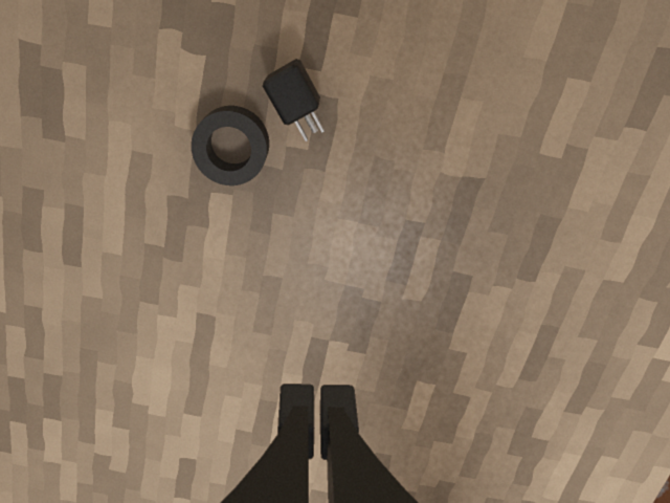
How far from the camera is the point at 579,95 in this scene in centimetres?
42.2

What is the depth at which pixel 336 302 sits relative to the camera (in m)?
0.49

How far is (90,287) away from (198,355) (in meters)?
0.11

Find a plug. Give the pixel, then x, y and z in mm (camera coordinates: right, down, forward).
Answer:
(293,95), at (-27, -100, 388)

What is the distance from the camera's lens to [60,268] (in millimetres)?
480

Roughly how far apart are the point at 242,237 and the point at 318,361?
0.425ft

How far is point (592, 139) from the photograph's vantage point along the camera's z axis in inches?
17.10

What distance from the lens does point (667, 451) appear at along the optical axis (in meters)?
0.55

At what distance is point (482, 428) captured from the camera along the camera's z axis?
54.4cm

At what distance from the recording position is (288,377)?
20.63 inches

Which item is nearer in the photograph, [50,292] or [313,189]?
[313,189]

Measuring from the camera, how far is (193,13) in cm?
39.8

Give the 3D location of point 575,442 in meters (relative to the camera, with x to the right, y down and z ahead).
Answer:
(0.212, 0.170, 0.550)

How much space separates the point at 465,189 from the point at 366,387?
0.634 ft

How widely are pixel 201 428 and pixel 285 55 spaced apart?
34.0cm

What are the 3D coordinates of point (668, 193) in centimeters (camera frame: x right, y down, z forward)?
(23.9, -4.2, 45.1)
